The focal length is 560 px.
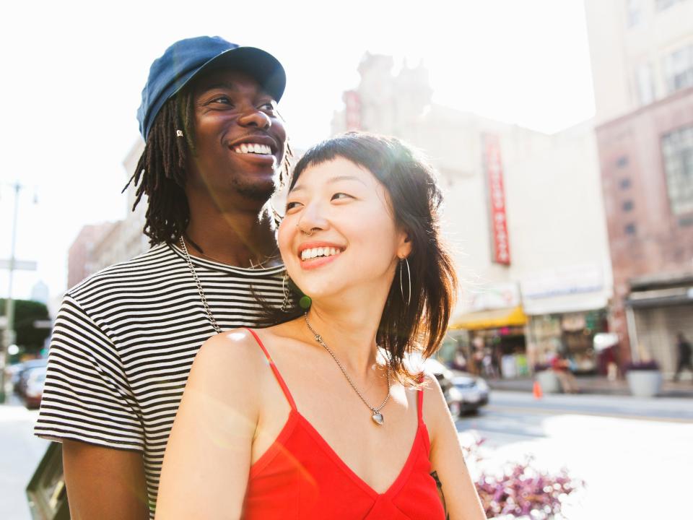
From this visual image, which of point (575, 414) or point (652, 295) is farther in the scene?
point (652, 295)

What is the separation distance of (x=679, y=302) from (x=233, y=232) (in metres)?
20.7

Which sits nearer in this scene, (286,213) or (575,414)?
(286,213)

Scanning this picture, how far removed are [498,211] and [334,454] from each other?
2656 cm

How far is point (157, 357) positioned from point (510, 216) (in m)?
26.7

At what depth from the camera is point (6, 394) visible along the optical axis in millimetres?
26062

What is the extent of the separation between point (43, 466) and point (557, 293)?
76.6 feet

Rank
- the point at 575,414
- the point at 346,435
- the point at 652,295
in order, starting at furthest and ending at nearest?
the point at 652,295 → the point at 575,414 → the point at 346,435

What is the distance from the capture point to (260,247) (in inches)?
87.0

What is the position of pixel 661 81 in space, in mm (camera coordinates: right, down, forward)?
(12285, -6966, 21891)

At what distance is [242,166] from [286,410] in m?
0.99

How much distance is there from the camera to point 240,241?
6.98 ft

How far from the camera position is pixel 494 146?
1078 inches

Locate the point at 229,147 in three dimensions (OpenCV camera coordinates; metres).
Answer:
(-0.42, -0.41, 2.03)

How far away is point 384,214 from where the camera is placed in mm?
1649

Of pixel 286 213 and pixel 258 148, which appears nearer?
pixel 286 213

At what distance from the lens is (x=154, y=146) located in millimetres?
2148

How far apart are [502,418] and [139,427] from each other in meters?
13.8

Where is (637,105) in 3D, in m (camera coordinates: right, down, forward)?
(11.60, -6.18, 22.41)

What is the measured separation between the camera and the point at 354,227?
1.56 meters

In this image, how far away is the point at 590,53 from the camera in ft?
78.9

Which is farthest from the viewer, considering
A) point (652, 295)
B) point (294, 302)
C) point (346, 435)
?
point (652, 295)

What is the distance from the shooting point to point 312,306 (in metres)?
1.73
